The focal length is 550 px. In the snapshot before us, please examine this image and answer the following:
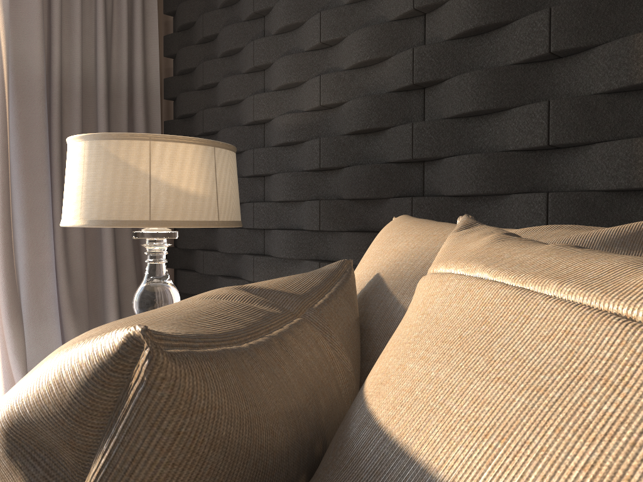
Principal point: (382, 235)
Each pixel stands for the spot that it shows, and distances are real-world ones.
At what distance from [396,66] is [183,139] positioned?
23.8 inches

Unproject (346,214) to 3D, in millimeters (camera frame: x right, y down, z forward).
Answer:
(-109, -66, 1708)

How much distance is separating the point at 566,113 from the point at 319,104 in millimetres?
851

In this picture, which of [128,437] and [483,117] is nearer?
[128,437]

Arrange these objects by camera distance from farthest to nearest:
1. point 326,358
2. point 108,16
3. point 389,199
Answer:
point 108,16
point 389,199
point 326,358

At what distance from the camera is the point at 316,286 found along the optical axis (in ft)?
2.01

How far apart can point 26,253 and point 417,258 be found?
2.13 meters

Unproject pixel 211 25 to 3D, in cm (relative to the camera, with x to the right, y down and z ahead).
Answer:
(-71, -87, 228)

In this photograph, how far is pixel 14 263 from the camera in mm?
2143

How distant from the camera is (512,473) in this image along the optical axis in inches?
8.2

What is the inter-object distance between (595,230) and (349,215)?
1.15 metres

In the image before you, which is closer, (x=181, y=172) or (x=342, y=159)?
(x=181, y=172)

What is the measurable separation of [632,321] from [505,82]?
1127 mm

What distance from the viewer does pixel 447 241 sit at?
52cm

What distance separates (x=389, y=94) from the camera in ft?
5.13

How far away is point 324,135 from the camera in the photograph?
1813 millimetres

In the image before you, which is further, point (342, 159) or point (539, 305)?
point (342, 159)

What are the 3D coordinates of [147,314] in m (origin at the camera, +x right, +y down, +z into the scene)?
(-0.16, 0.05, 0.37)

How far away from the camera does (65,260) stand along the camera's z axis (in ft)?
7.55

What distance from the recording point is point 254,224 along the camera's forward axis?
205 centimetres

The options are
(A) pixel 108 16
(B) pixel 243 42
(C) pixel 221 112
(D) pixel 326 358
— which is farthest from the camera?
(A) pixel 108 16

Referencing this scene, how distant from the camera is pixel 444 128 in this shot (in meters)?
1.42

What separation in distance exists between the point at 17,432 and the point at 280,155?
177 centimetres
